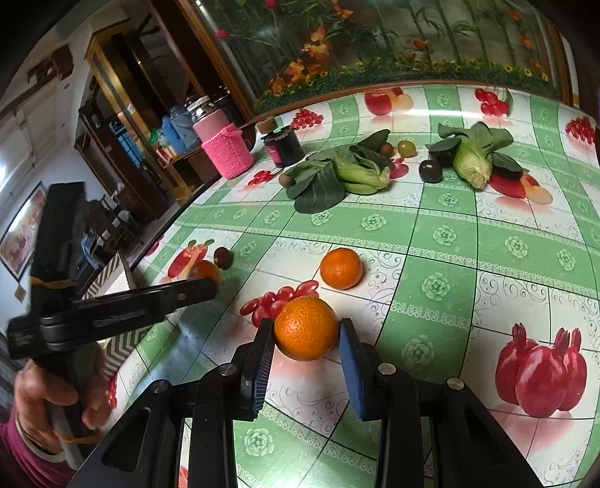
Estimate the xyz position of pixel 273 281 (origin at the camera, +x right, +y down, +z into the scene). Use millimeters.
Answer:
(-26, 13, 209)

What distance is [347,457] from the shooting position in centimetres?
9.7

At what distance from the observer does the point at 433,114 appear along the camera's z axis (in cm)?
28.0

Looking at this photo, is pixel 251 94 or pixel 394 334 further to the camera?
pixel 251 94

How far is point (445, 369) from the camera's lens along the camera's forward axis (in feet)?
0.354

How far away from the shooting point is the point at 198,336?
20.0cm

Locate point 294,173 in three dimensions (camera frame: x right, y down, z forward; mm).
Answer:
(-10, -125, 291)

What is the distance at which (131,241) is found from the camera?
279.6 centimetres

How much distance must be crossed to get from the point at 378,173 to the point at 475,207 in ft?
0.350

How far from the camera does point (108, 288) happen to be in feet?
1.132

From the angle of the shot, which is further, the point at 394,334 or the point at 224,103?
the point at 224,103

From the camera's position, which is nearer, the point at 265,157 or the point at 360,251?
the point at 360,251

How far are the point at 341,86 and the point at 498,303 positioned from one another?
1201mm

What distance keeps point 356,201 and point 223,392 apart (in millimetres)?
224

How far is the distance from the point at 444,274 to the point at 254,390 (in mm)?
147

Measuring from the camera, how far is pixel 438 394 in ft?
0.210

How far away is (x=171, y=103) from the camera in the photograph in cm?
148.1

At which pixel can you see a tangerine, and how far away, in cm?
(306,327), 10.6 cm
